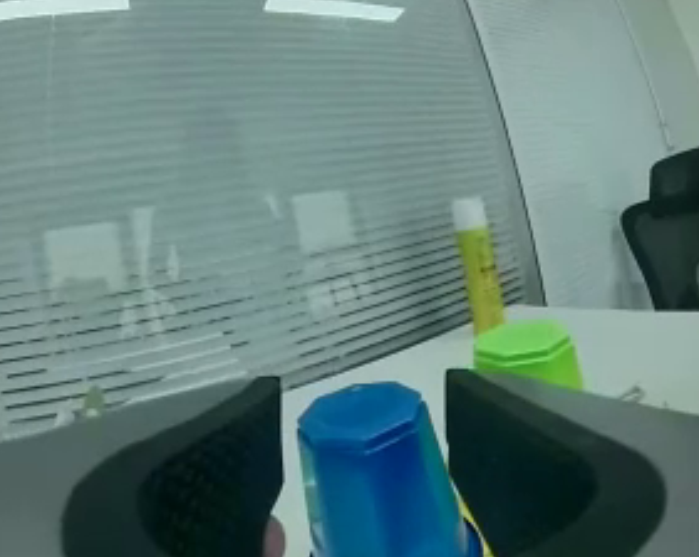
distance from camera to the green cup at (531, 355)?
Roughly 158 millimetres from the viewpoint.

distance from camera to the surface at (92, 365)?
Roughly 485 millimetres from the viewpoint.

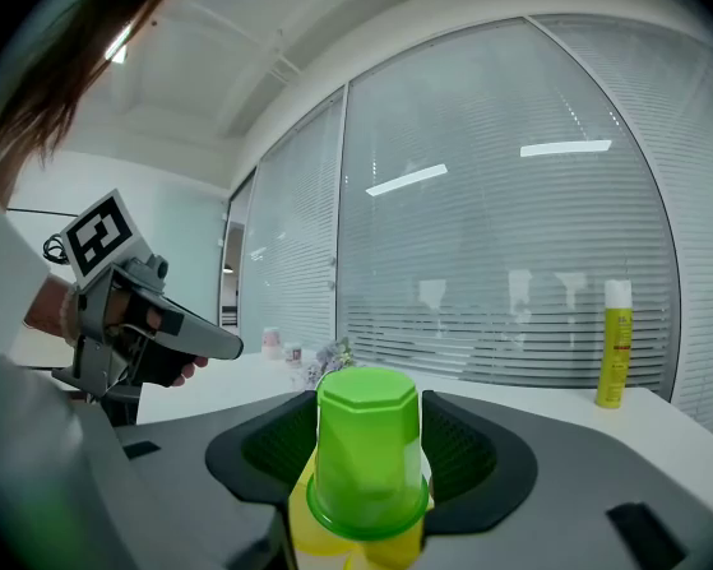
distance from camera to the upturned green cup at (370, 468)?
Roughly 75 millimetres from the viewpoint.

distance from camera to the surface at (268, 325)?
Roughly 1097 millimetres from the viewpoint.

